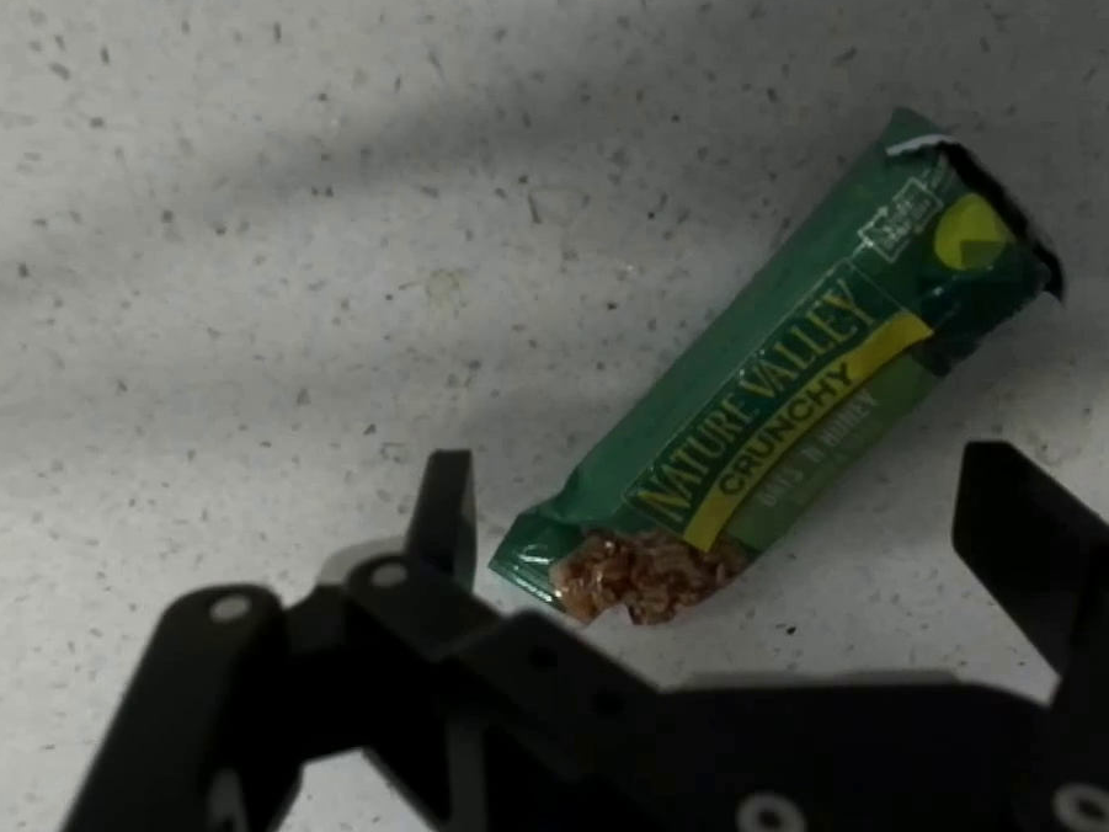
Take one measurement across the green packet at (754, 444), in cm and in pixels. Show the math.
Actual size ≈ 12.2 cm
Edge pixels: (596, 615), (997, 184)
Size in the image = √((997 - 596)² + (615 - 184)²) = 589 px
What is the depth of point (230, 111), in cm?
16.3
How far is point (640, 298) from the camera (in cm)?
19.0
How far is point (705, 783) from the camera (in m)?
0.073
